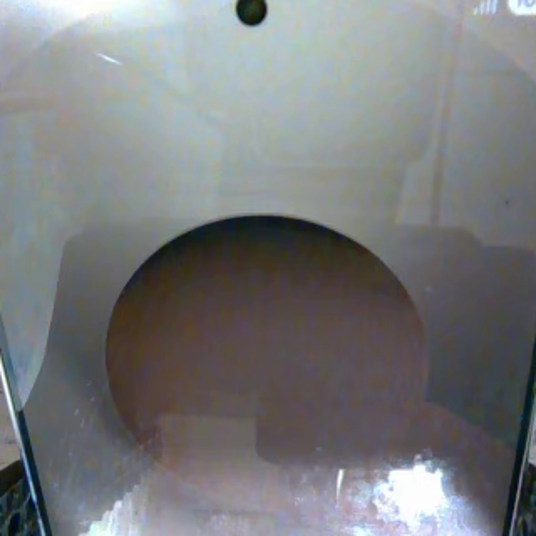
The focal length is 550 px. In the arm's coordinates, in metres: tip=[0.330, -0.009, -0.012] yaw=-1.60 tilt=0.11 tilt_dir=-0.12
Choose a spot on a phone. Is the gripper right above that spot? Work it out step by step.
Phone: pixel (267, 175)
Where the gripper would land: (272, 494)
Error right in the picture ~ -0.001 m
Error up in the picture ~ 0.055 m
Picture right, in the arm's axes = (cos(yaw), sin(yaw)) = (cos(-1.60), sin(-1.60)) = (-0.029, -1.000)
Picture up, in the arm's axes = (-sin(yaw), cos(yaw)) = (1.000, -0.029)
Move = error right * picture right + error up * picture up = -0.001 * (-0.029, -1.000) + 0.055 * (1.000, -0.029) = (0.055, -0.001) m
New position = tip + move = (0.330, -0.009) + (0.055, -0.001) = (0.385, -0.010) m
Length of the move = sqrt(0.055**2 + (-0.001)**2) = 0.055 m
Lined up (within 0.02 m)? 0.055 >= 0.02, so no
